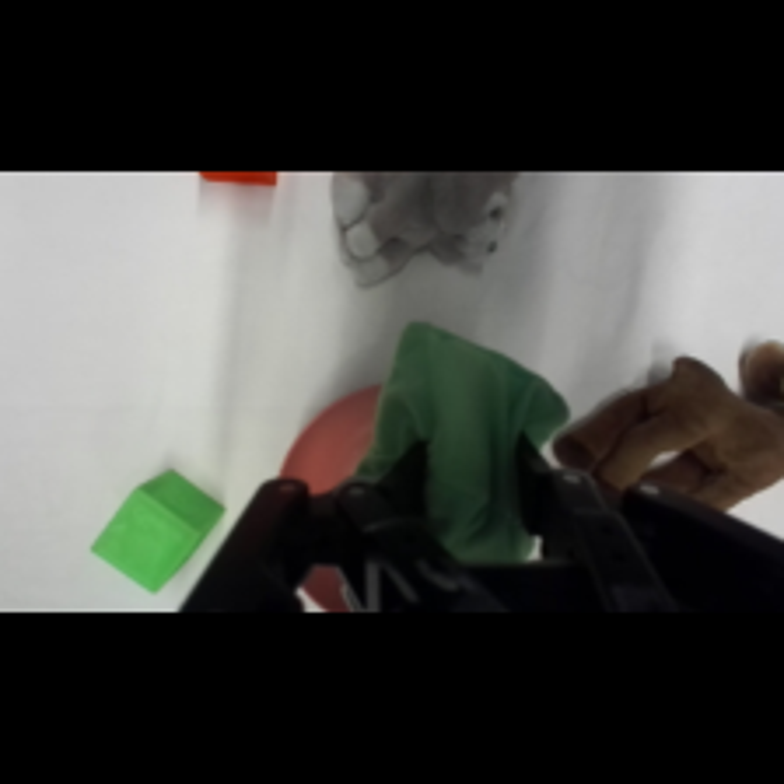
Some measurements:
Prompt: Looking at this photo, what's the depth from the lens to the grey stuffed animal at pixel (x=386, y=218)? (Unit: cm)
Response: Around 27.8 centimeters

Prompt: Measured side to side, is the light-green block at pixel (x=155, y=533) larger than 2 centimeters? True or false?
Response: True

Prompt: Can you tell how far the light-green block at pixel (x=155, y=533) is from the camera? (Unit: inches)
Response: Around 11.7 inches

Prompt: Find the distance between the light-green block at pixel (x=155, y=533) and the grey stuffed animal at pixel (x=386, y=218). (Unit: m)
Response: Around 0.269 meters

